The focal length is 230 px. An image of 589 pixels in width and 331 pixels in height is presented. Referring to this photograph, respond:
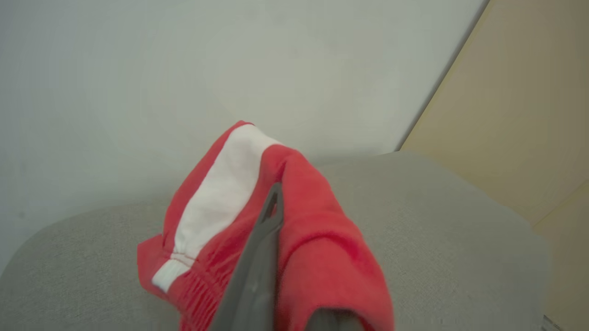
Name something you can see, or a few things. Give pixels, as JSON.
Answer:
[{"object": "grey seat", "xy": [436, 239]}]

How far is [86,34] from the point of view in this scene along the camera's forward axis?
0.250 m

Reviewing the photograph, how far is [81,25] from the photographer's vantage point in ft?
0.806
